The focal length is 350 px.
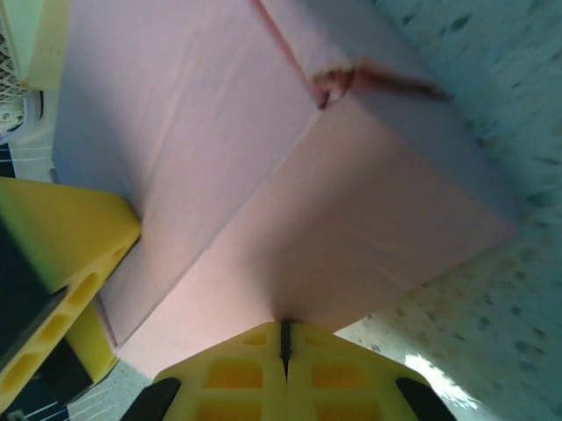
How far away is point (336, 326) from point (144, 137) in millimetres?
74

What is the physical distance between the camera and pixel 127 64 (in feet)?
0.309

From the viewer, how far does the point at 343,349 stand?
0.073 metres

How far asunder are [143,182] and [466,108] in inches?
3.37

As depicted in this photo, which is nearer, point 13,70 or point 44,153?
point 13,70

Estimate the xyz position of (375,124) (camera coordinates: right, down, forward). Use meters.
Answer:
(0.014, -0.013, 0.051)

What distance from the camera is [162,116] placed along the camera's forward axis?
0.086 metres

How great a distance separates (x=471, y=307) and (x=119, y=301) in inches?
4.77

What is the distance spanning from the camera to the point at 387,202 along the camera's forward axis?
2.41 inches

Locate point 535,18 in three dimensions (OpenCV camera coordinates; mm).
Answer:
(46, -35, 62)

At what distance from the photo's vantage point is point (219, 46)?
6.5 centimetres

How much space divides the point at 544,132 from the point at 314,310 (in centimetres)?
6.3

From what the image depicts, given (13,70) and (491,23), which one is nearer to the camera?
(491,23)

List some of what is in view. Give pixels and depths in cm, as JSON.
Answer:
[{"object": "paper box", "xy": [220, 149], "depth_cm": 7.2}]

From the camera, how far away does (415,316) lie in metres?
0.088

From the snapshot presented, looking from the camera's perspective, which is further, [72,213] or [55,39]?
[55,39]

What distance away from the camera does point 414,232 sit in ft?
0.217

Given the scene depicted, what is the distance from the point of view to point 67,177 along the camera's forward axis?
15.5 centimetres
